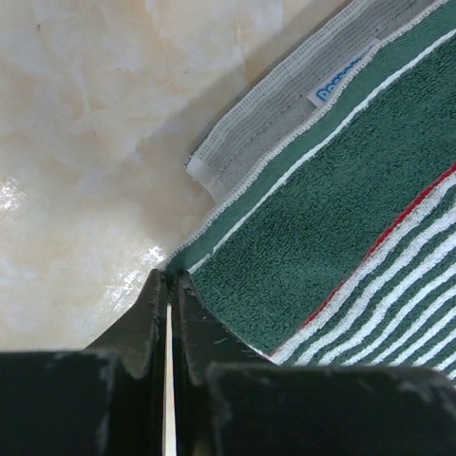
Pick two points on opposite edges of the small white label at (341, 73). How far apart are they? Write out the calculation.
Physical span ≈ 3.5 cm
Edges: (313, 102), (376, 39)
Apparent span = √((376 - 313)² + (102 - 39)²) = 89 px
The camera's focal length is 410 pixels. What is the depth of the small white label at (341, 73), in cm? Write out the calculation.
Depth = focal length × physical span / apparent span = 410 × 3.5 / 89 = 16.1 cm
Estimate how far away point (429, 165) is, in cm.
19.1
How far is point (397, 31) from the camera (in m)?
0.17
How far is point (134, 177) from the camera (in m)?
0.17
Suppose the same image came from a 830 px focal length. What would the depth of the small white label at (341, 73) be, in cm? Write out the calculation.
Depth = focal length × physical span / apparent span = 830 × 3.5 / 89 = 32.6 cm
